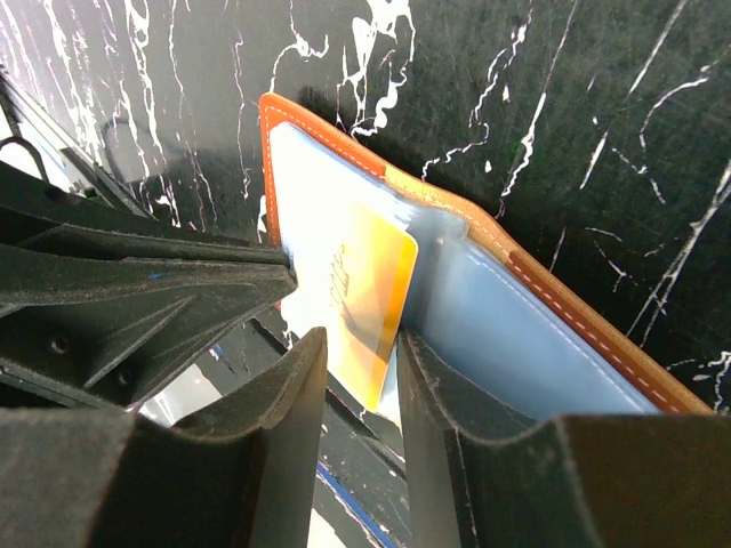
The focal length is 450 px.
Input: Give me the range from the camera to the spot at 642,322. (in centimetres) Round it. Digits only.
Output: 10
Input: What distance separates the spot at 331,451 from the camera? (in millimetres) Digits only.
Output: 256
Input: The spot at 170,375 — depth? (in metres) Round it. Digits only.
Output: 0.17
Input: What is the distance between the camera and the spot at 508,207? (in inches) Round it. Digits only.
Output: 4
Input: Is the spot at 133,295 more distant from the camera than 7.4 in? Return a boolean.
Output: False
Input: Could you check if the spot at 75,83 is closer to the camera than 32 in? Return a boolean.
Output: True
